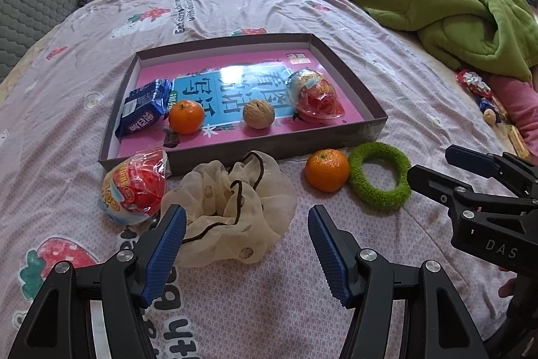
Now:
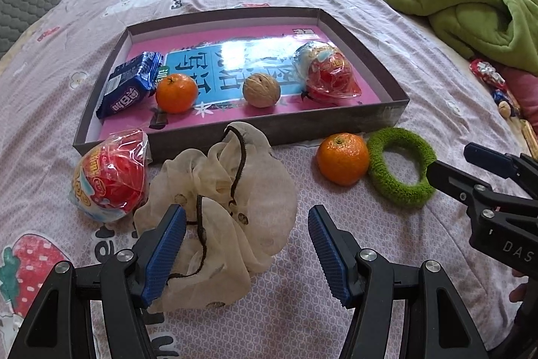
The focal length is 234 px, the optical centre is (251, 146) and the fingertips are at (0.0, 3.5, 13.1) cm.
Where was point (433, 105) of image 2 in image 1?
[414, 119]
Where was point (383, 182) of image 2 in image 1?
[361, 188]
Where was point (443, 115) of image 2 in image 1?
[424, 128]
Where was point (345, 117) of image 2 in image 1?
[331, 135]
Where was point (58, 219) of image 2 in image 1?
[83, 224]
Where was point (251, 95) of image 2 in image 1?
[250, 118]
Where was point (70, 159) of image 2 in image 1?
[93, 172]
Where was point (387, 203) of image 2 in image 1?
[366, 206]
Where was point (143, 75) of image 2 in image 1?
[157, 101]
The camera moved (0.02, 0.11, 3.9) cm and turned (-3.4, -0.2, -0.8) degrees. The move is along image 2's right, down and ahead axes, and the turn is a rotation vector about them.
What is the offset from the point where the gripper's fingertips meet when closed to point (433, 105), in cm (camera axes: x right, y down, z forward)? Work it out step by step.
In image 1: (414, 119)
Lens distortion: too large to triangulate
Estimated depth ≈ 22.6 cm
Right of the camera ≈ 22.9 cm
Down from the camera ≈ -5.2 cm
Offset = (right, down, depth) - fingertips = (22.9, -5.2, 22.6) - (0.0, 3.5, 13.1) = (22.9, -8.7, 9.5) cm
Between the fingers? no
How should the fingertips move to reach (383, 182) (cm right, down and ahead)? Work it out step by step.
In image 1: (361, 188)
Lens distortion: too large to triangulate
Estimated depth ≈ 15.5 cm
Right of the camera ≈ 9.9 cm
Down from the camera ≈ 2.7 cm
Offset = (right, down, depth) - fingertips = (9.9, 2.7, 15.5) - (0.0, 3.5, 13.1) = (9.9, -0.8, 2.4) cm
Between the fingers? no
